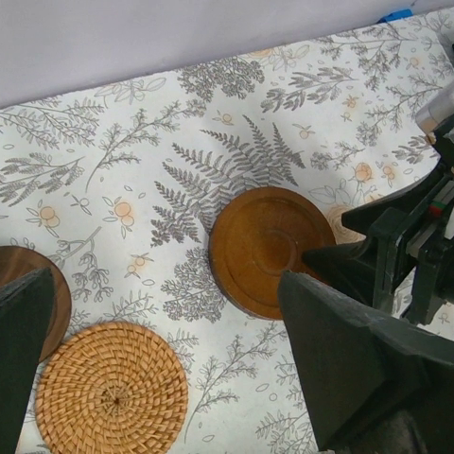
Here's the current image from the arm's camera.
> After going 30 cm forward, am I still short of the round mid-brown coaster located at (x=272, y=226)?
No
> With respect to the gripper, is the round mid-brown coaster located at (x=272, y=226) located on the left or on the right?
Right
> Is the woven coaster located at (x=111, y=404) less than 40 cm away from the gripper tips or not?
Yes
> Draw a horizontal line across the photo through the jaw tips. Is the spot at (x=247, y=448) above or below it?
Below
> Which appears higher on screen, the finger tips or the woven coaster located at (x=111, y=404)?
The finger tips
